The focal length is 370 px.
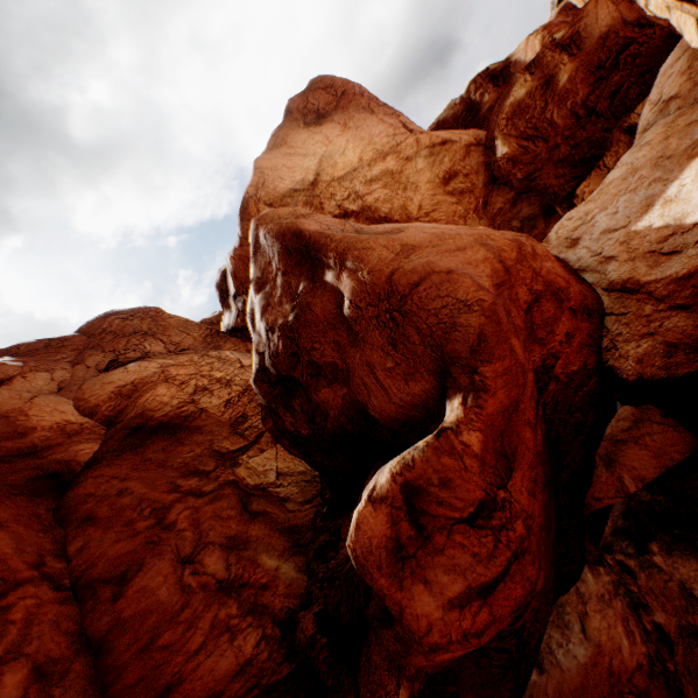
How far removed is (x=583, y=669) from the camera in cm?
920

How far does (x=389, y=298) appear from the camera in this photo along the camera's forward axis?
23.4 ft

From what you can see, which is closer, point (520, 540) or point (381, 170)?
point (520, 540)

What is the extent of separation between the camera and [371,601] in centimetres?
763

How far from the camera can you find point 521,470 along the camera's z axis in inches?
265

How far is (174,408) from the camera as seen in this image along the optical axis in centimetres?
1559

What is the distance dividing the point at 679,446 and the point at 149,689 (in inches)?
640

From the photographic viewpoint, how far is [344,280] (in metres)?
7.77

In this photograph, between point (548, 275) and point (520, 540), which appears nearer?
point (520, 540)

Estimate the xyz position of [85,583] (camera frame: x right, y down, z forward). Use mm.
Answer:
(-7835, 6965, 11128)

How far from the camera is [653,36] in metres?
16.3

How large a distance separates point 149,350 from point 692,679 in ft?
85.6

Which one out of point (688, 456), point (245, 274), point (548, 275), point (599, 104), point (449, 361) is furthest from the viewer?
point (245, 274)

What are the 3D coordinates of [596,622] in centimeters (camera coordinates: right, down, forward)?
(648, 718, 966)

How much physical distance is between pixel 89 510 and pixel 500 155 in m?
25.1

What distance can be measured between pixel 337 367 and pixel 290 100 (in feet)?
85.0

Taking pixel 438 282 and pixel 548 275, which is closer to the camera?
pixel 438 282

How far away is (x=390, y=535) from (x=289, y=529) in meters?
8.77

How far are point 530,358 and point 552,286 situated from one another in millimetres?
2033

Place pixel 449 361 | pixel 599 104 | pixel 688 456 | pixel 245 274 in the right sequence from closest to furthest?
pixel 449 361 < pixel 688 456 < pixel 599 104 < pixel 245 274

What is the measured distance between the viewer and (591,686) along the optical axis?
9061mm

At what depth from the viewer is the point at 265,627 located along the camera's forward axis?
11.2 metres

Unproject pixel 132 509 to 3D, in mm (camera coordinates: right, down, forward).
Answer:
(-7188, 5330, 12407)
